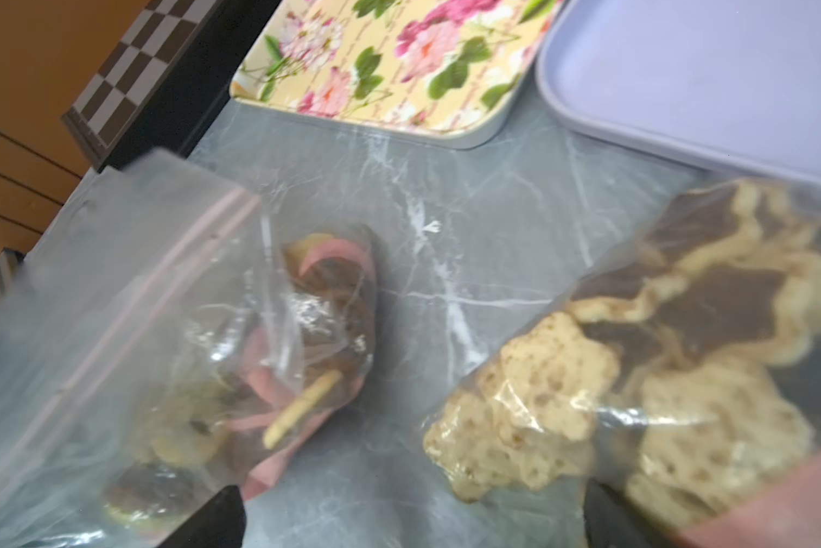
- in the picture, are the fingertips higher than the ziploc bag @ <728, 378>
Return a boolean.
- False
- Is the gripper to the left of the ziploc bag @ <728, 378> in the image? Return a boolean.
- True
